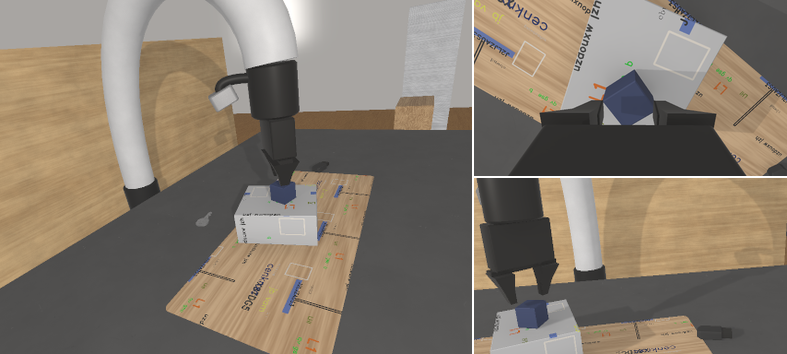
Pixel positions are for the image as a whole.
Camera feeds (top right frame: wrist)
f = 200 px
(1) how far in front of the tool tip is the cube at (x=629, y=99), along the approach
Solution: The along-axis distance from the fingertips to the cube at (x=629, y=99) works out to 0.8 centimetres.
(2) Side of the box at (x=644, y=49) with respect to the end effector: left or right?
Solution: Relative to the gripper, the box at (x=644, y=49) is on the right.
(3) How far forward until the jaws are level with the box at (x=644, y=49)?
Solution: The axial distance from the jaws to the box at (x=644, y=49) is 3.8 centimetres.
